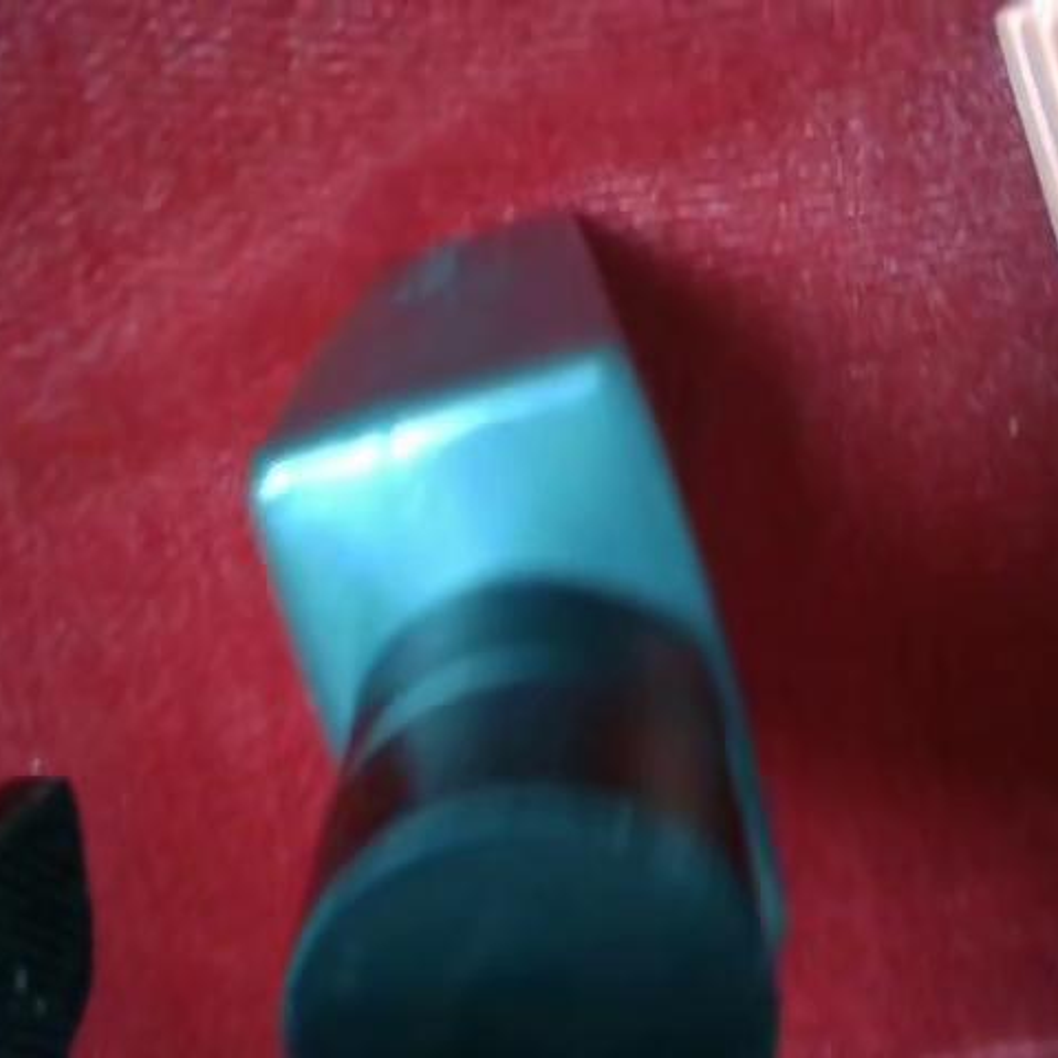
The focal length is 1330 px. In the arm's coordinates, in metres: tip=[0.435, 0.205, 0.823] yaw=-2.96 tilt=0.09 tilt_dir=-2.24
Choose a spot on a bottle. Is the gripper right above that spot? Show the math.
Bottle: pixel (481, 508)
Going straight down, the gripper lands at: (536, 522)
Error right in the picture ≈ -0.010 m
Error up in the picture ≈ 0.036 m
Picture right, in the arm's axes = (cos(yaw), sin(yaw)) = (cos(-2.96), sin(-2.96)) = (-0.984, -0.181)
Picture up, in the arm's axes = (-sin(yaw), cos(yaw)) = (0.181, -0.984)
Move = error right × picture right + error up × picture up = -0.010 × (-0.984, -0.181) + 0.036 × (0.181, -0.984) = (0.016, -0.034) m
Goal = tip + move = (0.435, 0.205) + (0.016, -0.034) = (0.451, 0.171) m
Distance to move = √(0.016² + (-0.034)²) = 0.038 m
Lined up (within 0.02 m)? 0.038 ≥ 0.02, so no
